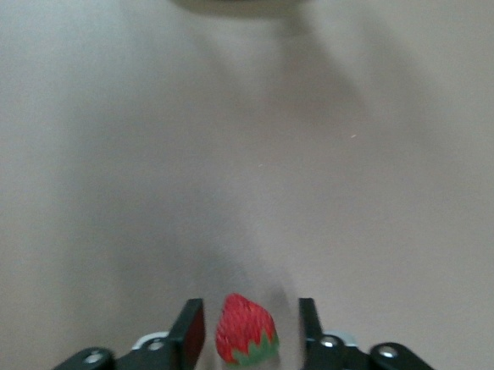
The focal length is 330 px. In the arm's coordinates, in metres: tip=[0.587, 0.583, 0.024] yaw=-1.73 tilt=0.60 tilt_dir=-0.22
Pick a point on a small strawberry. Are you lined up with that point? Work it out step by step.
Small strawberry: at (247, 339)
Where the gripper would land if lowered vertically: (251, 324)
Offset right in the image ~ -0.002 m
Offset up in the image ~ -0.007 m
Image right, in the arm's axes = (cos(yaw), sin(yaw)) = (cos(-1.73), sin(-1.73)) = (-0.159, -0.987)
Image up, in the arm's axes = (-sin(yaw), cos(yaw)) = (0.987, -0.159)
Move = offset right * image right + offset up * image up = -0.002 * (-0.159, -0.987) + (-0.007) * (0.987, -0.159) = (-0.007, 0.003) m
Goal = tip + move = (0.587, 0.583) + (-0.007, 0.003) = (0.580, 0.586) m
Distance to move = sqrt((-0.007)**2 + 0.003**2) = 0.008 m
Lined up (within 0.02 m)? 0.008 < 0.02, so yes
